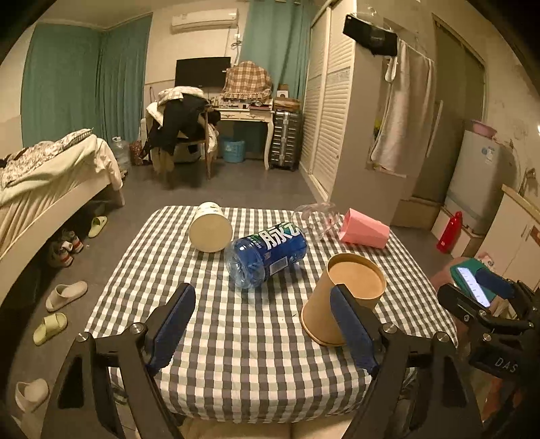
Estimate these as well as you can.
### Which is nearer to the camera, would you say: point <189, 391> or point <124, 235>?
point <189, 391>

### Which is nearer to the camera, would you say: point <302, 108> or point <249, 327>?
point <249, 327>

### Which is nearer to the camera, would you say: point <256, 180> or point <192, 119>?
point <192, 119>

